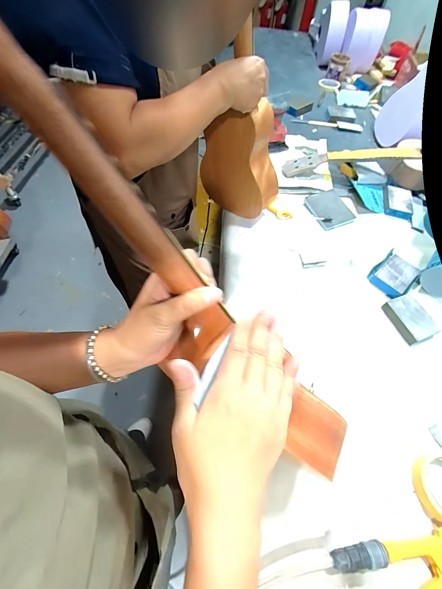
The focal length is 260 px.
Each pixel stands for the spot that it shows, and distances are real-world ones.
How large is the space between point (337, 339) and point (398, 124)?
76.1cm

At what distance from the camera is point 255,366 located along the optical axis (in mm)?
215

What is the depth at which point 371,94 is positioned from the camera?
1.044 meters

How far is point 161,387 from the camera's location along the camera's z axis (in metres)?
1.192

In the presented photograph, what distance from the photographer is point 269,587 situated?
35.0 cm

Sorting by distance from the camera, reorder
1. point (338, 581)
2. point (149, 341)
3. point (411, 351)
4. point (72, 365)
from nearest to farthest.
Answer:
point (149, 341) < point (72, 365) < point (338, 581) < point (411, 351)

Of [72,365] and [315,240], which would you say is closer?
[72,365]

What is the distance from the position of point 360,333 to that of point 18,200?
6.815ft

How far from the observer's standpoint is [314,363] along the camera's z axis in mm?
534

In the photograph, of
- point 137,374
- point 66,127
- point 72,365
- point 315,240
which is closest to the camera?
point 66,127

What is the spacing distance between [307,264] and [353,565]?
1.690 feet

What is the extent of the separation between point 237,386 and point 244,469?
0.175 ft

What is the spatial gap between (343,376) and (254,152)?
1.623 ft

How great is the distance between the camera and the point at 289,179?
2.653 ft

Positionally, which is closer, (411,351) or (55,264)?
(411,351)

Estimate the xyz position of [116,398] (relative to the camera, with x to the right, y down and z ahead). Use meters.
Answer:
(-0.467, 0.464, 1.179)

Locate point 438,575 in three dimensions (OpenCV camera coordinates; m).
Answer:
(0.296, 0.382, 0.360)

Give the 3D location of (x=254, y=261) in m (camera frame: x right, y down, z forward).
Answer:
(0.079, -0.078, 0.631)

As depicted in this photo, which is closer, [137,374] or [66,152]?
[66,152]

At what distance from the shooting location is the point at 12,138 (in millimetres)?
1876

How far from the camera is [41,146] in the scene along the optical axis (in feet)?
5.790

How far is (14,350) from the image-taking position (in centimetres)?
26.2

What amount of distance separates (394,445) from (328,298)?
0.956 ft
